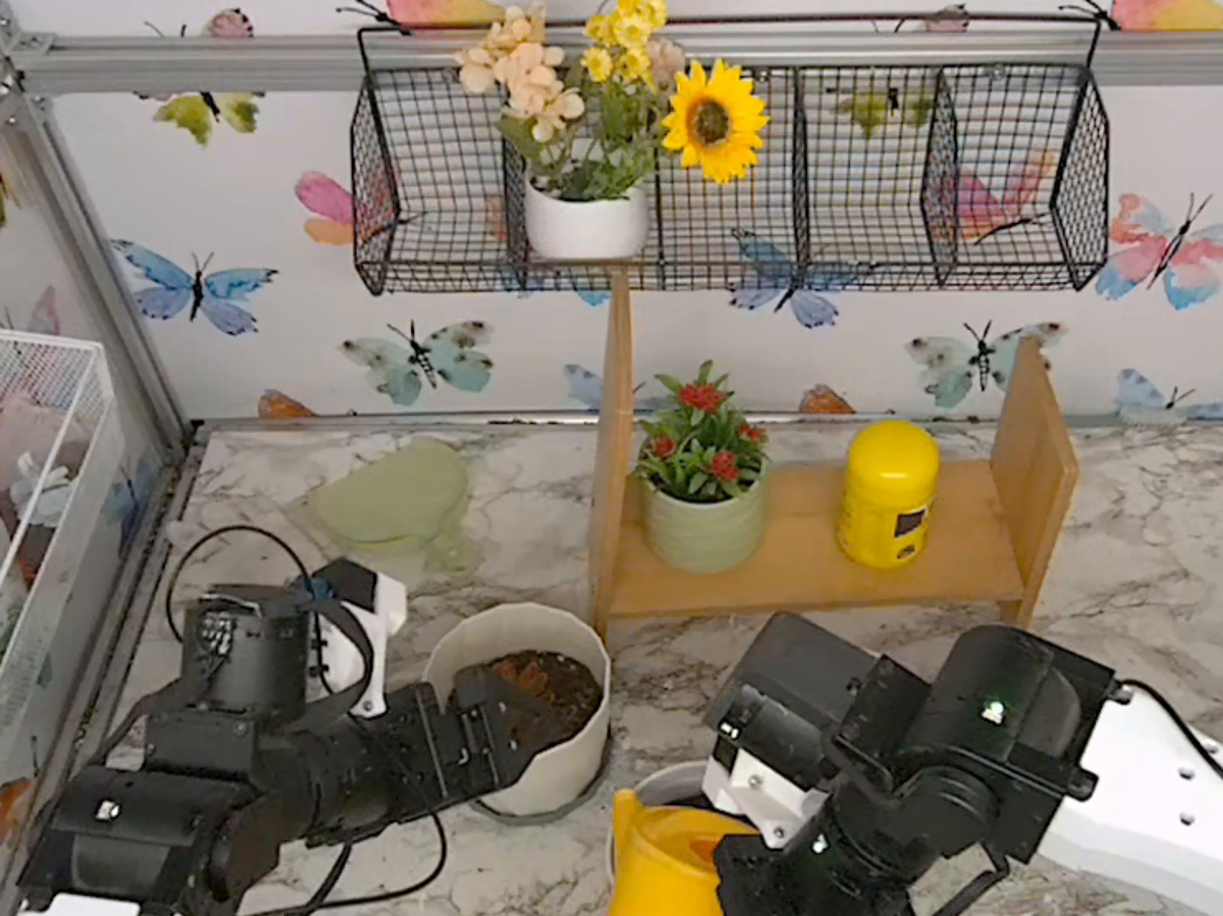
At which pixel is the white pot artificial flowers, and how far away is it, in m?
(586, 136), 0.968 m
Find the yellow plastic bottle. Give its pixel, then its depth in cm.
(892, 467), 95.9 cm
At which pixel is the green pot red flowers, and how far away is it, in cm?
(702, 462), 93.8 cm
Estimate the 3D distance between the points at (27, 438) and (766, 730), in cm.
54.9
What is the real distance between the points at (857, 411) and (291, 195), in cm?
57.1
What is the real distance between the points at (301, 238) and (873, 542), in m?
0.572
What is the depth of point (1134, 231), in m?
1.108
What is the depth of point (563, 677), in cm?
95.6
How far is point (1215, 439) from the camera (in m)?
1.236
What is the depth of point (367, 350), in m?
1.208
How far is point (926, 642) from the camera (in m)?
1.078
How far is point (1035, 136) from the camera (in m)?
0.978
